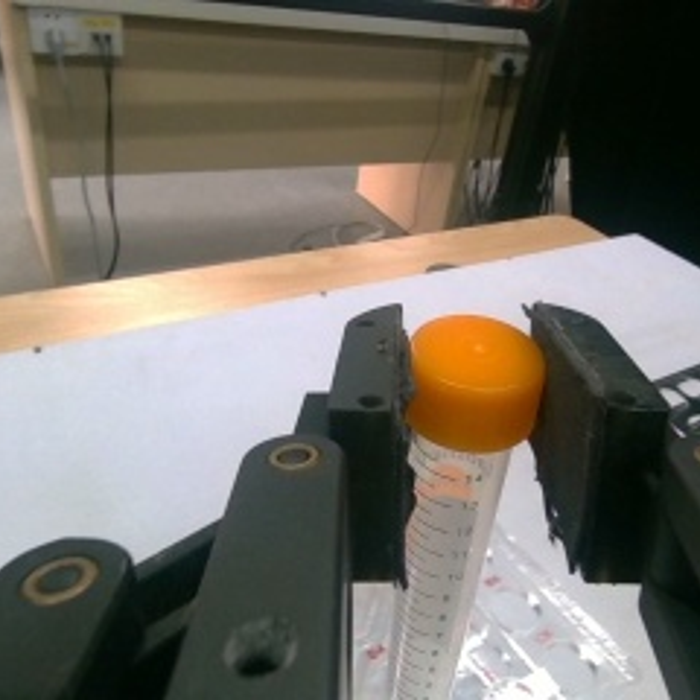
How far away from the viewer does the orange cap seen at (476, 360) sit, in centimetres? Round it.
about 10 cm

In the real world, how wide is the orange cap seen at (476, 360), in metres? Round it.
about 0.02 m

